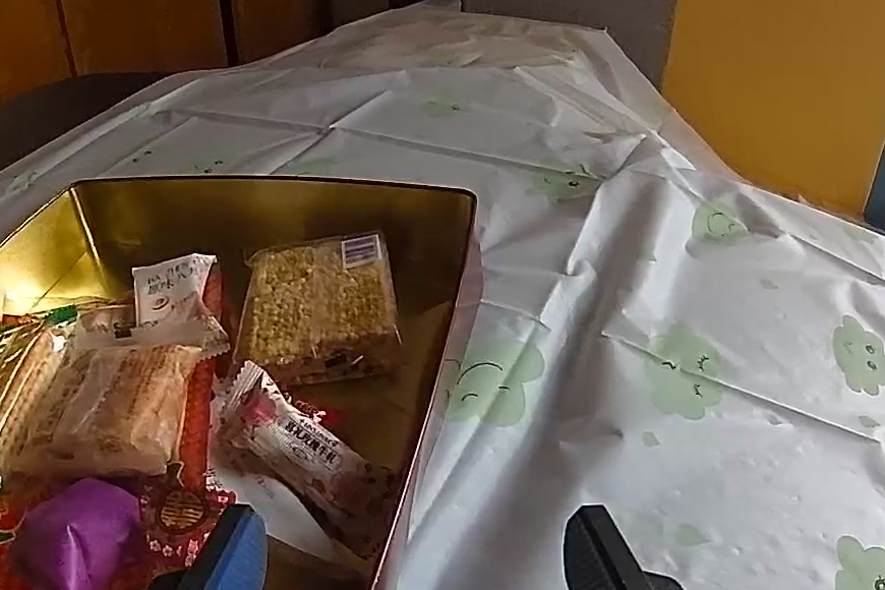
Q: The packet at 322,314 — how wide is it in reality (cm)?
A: Best guess: 7.5cm.
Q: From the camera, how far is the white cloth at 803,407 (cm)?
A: Maybe 27.5cm.
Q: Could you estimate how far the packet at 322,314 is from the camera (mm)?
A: 289mm from the camera.
